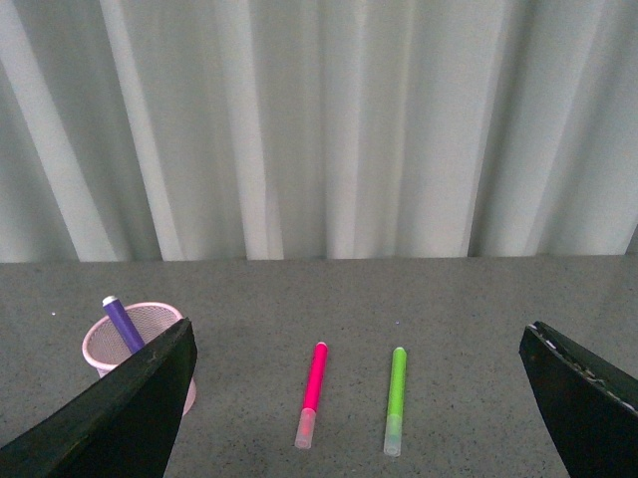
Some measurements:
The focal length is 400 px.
1. Depth reading at pixel column 92, row 462 (cm)?
6.3 cm
2. Which is more close to camera, pixel column 134, row 185 or pixel column 123, row 61?
pixel column 123, row 61
3. From the camera, how far is pixel column 359, row 237 (cm)?
66.4 cm
4. What is the distance between the camera and pixel column 460, row 175 (cm)?
60.3 cm
5. please estimate depth for pixel column 114, row 188
Use cm.
65.2 cm
